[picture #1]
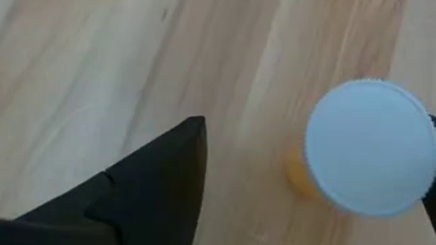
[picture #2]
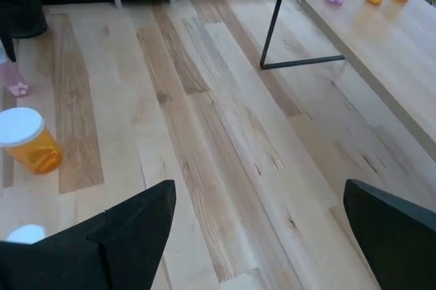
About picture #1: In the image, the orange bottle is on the right.
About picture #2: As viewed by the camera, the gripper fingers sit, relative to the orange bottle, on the right.
